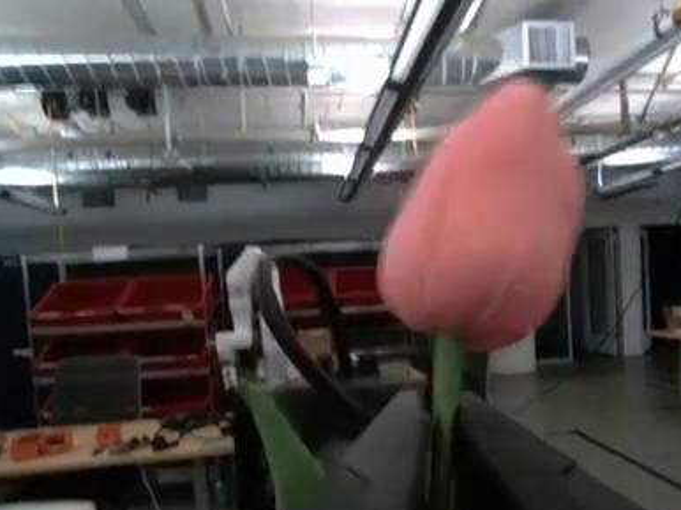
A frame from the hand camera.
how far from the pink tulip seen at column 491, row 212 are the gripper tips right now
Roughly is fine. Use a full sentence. From the fingertips, the distance to the pink tulip seen at column 491, row 212 comes to 0.04 m.
